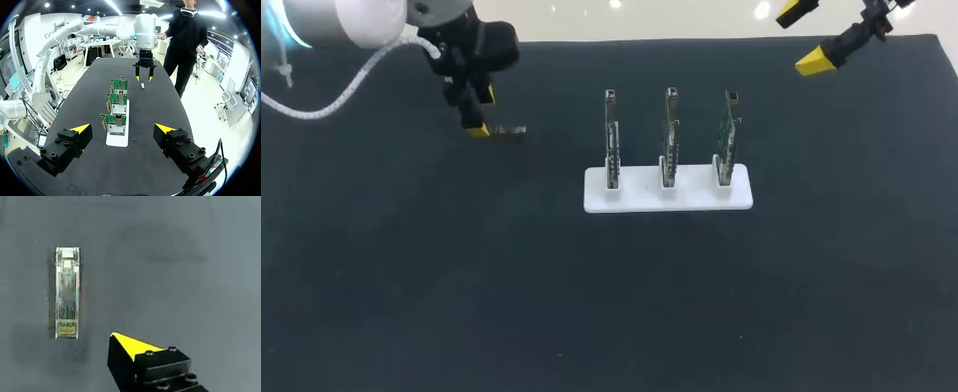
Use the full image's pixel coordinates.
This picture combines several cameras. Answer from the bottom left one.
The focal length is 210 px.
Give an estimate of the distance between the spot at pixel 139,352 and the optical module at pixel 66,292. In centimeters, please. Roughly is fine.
The optical module at pixel 66,292 lies at a distance from the spot at pixel 139,352 of about 6 centimeters.
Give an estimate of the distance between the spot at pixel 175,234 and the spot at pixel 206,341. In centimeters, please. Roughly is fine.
The spot at pixel 206,341 lies at a distance from the spot at pixel 175,234 of about 9 centimeters.
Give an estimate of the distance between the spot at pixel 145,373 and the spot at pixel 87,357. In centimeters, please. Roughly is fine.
The spot at pixel 87,357 lies at a distance from the spot at pixel 145,373 of about 7 centimeters.
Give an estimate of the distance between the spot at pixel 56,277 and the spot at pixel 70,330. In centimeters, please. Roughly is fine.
The spot at pixel 70,330 lies at a distance from the spot at pixel 56,277 of about 3 centimeters.
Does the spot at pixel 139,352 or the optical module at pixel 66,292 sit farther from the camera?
Of the spot at pixel 139,352 and the optical module at pixel 66,292, the more remote from the camera is the optical module at pixel 66,292.
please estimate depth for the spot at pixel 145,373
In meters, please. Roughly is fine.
The camera is separated from the spot at pixel 145,373 by 0.08 meters.
